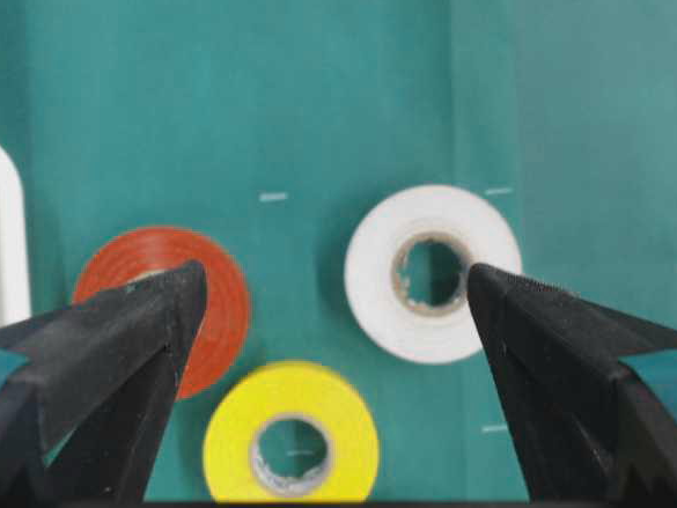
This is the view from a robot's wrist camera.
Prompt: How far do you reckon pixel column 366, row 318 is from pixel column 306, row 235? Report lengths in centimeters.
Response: It comes to 4.9 cm.

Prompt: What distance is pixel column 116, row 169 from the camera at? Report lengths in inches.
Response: It's roughly 13.2 in from the lens.

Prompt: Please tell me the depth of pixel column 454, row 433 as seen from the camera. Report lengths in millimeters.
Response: Estimated at 343 mm.

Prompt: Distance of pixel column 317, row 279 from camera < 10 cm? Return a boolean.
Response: false

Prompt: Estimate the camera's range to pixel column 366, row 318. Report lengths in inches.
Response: It's about 12.7 in away.

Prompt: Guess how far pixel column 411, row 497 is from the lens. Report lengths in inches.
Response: It's 13.5 in away.

